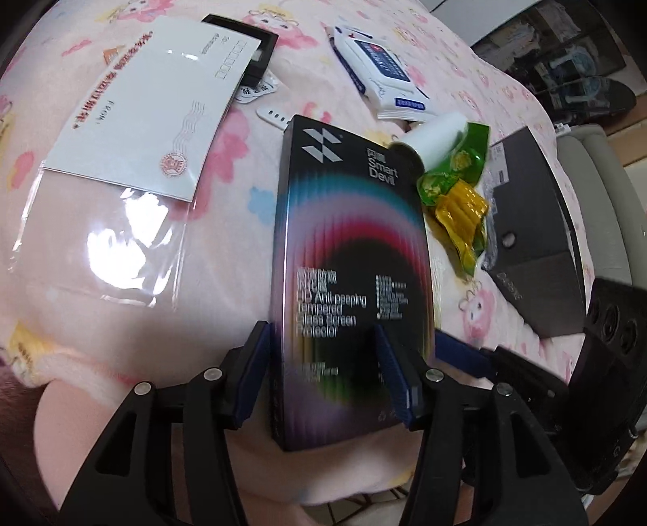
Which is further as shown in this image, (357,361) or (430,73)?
(430,73)

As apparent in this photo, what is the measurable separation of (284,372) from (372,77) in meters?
0.25

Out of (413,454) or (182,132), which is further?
(413,454)

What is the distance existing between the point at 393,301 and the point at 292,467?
4.39 inches

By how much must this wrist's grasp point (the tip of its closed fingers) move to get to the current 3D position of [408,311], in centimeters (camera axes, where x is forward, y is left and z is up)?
(0.8, -5.1, 0.8)

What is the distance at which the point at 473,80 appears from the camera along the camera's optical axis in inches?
18.99

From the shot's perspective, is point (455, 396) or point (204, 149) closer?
point (455, 396)

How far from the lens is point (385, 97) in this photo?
0.608 ft

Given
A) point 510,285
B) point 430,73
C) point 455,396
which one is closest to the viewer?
point 455,396

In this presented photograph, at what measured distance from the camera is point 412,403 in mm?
66

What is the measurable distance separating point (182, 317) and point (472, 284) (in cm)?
23.1

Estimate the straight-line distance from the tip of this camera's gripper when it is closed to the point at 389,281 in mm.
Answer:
47

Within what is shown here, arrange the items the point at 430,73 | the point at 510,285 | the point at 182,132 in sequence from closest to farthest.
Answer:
the point at 182,132 < the point at 510,285 < the point at 430,73

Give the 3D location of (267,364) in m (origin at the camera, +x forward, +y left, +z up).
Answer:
(0.100, 0.023, -0.043)

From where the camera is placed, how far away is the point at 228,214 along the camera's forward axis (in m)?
0.11

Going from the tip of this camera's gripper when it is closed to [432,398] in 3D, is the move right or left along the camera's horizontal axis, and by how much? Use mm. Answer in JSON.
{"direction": "right", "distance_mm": 36}

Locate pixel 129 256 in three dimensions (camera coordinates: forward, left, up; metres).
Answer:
(0.084, 0.082, 0.004)

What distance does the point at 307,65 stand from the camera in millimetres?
163

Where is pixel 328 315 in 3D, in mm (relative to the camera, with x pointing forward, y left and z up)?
(114, -3, -23)

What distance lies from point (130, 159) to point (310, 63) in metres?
0.17

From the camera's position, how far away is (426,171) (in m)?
0.17

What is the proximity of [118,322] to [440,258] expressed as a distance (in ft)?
0.72

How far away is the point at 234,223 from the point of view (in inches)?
4.42

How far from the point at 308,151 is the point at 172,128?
7.6 centimetres

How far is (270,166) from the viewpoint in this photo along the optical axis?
129mm

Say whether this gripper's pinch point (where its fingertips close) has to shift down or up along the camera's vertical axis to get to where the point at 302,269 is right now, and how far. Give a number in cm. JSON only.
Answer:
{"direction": "up", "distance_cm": 3.3}

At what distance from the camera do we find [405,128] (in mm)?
210
